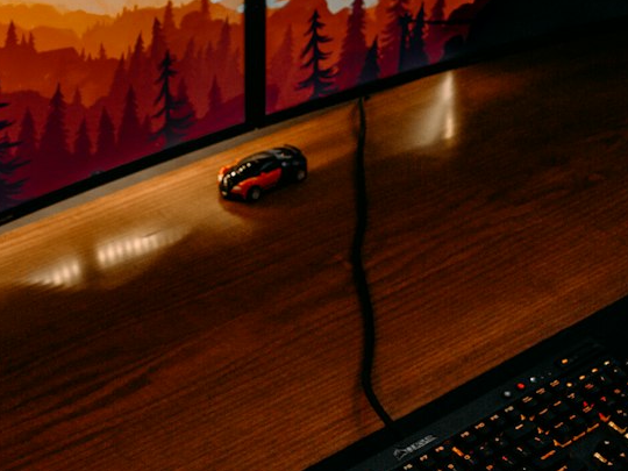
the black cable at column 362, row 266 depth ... 5 feet
